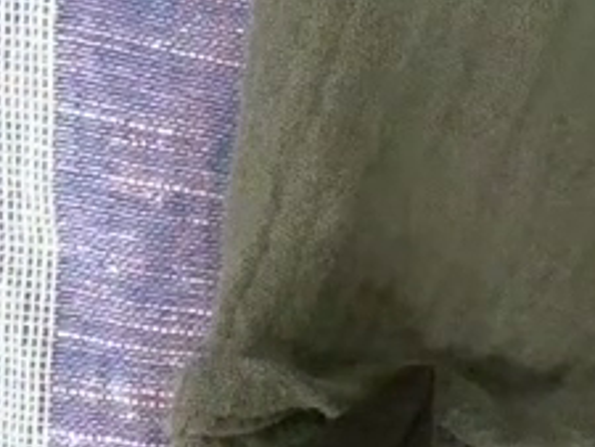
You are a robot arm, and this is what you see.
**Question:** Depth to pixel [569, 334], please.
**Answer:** approximately 10.6 centimeters

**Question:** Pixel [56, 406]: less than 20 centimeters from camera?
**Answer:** yes

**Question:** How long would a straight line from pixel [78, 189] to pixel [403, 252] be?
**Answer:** approximately 4.3 centimeters

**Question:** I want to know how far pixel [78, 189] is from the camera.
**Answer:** approximately 11.6 centimeters

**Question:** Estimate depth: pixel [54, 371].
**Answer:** approximately 12.0 centimeters

